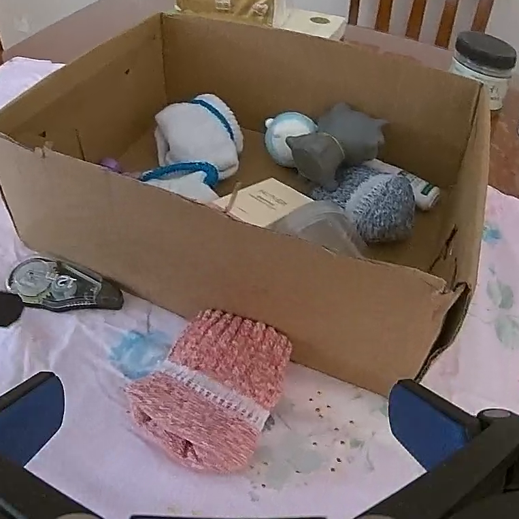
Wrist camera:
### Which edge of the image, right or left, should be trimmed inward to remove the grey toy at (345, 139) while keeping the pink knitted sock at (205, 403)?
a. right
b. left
a

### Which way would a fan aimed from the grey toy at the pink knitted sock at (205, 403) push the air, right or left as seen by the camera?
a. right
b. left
b

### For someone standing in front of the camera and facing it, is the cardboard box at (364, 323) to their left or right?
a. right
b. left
b

